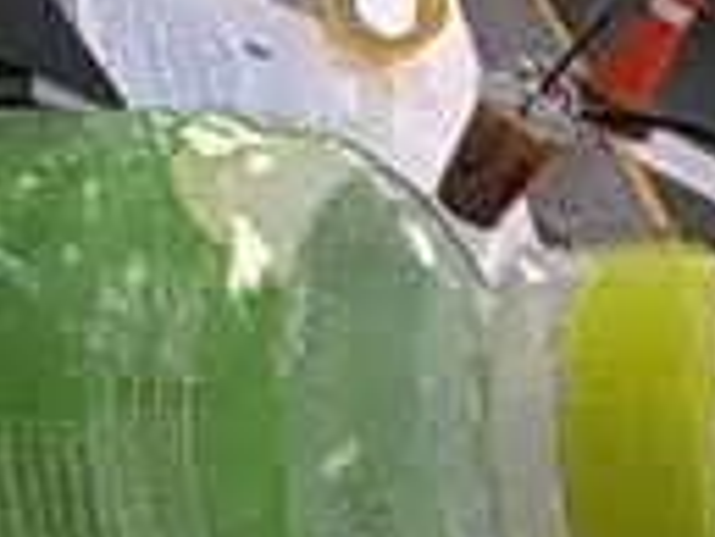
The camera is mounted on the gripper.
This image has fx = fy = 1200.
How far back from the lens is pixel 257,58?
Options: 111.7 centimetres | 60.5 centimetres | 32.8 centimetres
111.7 centimetres
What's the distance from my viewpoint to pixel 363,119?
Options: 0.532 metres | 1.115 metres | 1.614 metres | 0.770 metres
1.115 metres
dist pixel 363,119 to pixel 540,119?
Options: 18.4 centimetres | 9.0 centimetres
18.4 centimetres
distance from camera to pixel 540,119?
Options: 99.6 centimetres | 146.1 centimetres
99.6 centimetres
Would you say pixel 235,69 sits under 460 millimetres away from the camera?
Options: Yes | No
No
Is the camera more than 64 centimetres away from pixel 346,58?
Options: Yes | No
Yes
